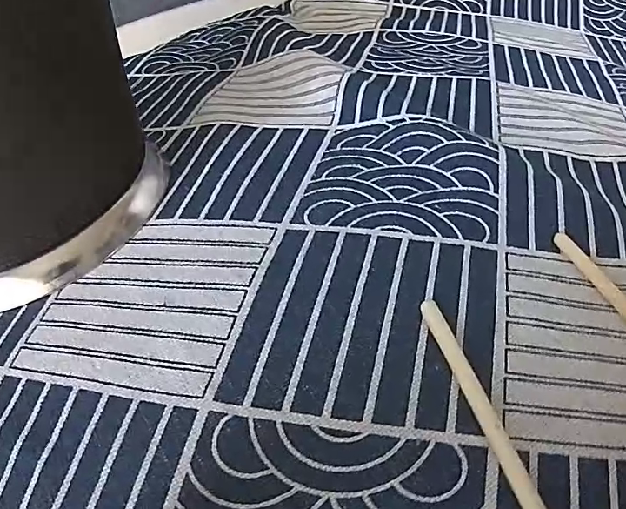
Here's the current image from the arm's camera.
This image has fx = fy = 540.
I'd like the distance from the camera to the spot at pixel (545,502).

105 millimeters from the camera.

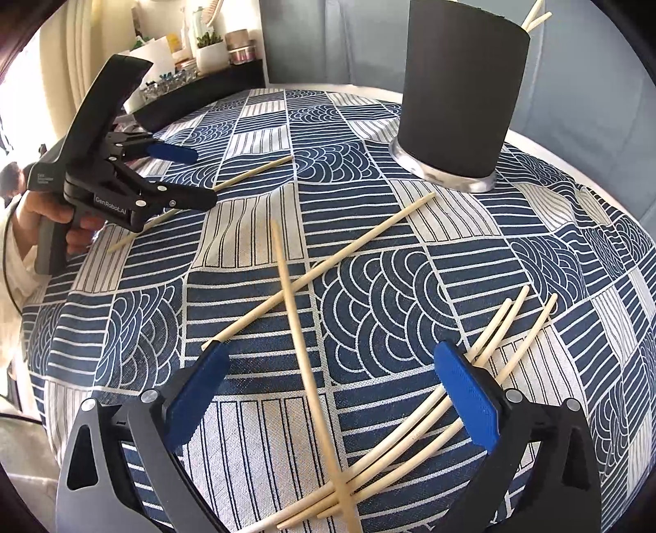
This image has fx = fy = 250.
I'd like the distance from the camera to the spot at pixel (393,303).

129 millimeters from the camera.

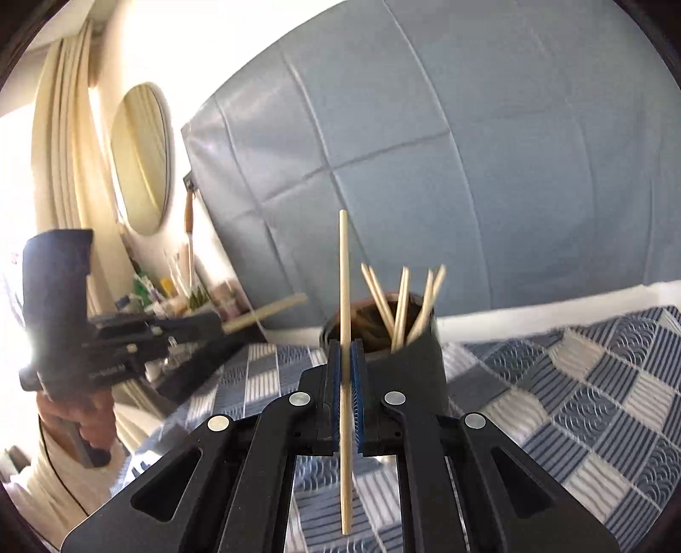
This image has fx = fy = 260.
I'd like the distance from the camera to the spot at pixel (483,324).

397 millimeters from the camera.

